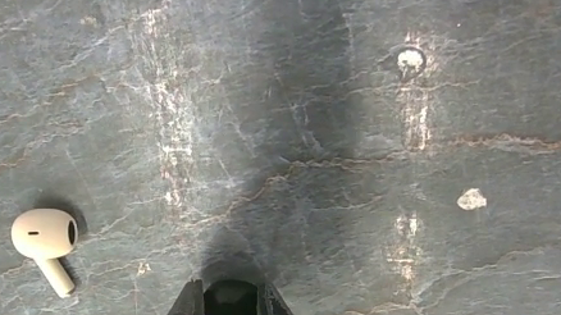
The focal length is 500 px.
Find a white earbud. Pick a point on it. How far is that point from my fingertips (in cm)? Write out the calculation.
Where the fingertips would meet: at (233, 295), depth ≈ 14.9 cm
White earbud: at (44, 233), depth ≈ 14.5 cm
Ahead = object depth − fingertip depth = 14.5 − 14.9 = -0.4 cm
Right of the fingertips ≈ -5.5 cm
Down from the fingertips ≈ -1.8 cm
Distance = √(ahead² + right² + down²) = √((-0.4)² + (-5.5)² + (-1.8)²) = 5.8 cm
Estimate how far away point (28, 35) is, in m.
0.133
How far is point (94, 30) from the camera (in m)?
0.130
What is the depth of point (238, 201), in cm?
14.4
